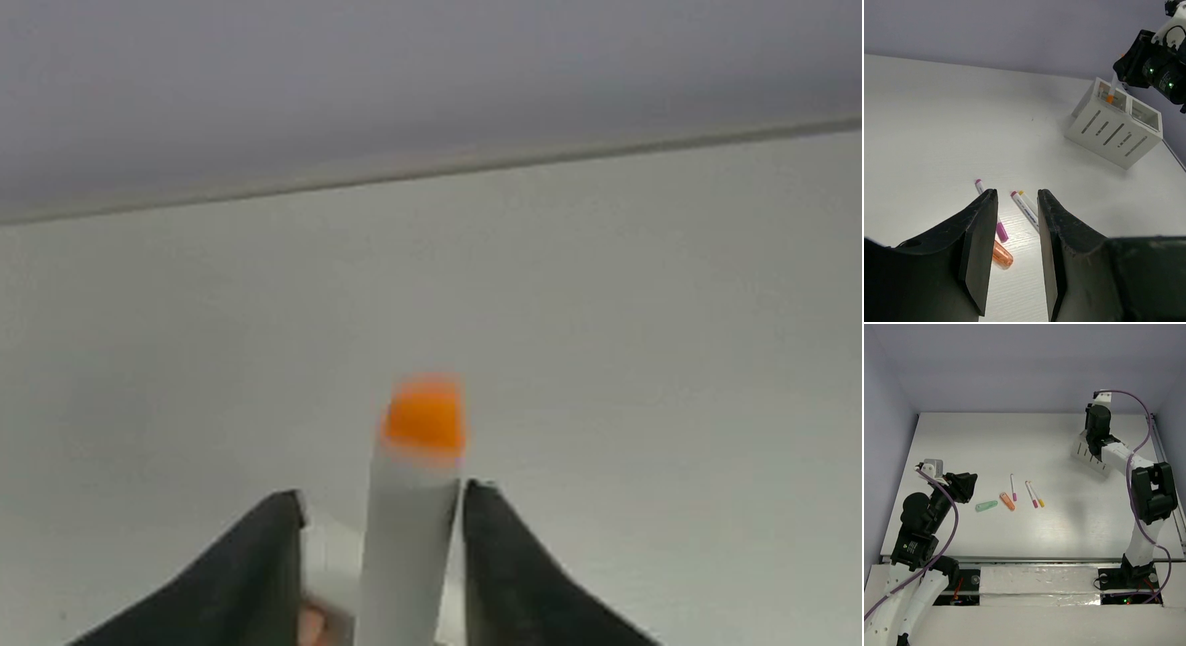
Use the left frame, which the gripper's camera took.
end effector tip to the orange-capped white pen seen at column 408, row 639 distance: 0.03 meters
